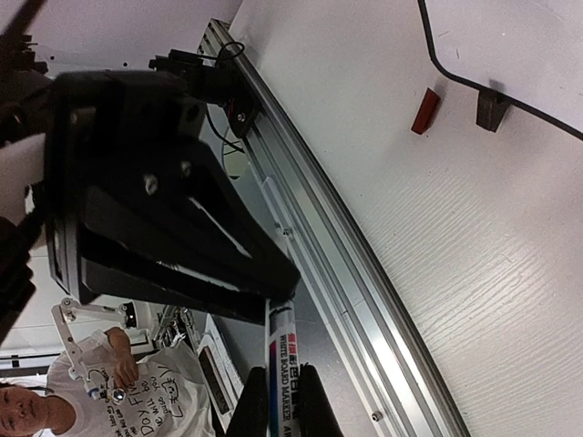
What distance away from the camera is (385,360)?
280mm

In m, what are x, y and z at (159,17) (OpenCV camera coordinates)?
(-0.246, -0.400, 0.498)

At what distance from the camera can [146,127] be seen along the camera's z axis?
113 millimetres

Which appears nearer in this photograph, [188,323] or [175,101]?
[175,101]

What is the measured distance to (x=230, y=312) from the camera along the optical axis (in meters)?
0.109

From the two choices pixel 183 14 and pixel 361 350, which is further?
pixel 183 14

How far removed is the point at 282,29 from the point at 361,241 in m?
0.331

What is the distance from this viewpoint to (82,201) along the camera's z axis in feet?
0.289

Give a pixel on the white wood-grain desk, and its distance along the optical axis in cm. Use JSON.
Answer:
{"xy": [437, 255], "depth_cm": 24.9}

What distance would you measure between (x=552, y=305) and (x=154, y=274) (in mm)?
255

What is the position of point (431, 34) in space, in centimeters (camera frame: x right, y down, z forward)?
(10.7, -13.5, 18.4)

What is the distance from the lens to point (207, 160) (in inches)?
5.07

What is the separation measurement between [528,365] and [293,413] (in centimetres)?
22.5

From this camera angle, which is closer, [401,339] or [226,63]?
[401,339]

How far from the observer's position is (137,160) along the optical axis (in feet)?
0.339

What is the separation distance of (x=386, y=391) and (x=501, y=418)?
121mm

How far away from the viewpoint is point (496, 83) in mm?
168

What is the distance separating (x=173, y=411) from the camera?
0.791 meters
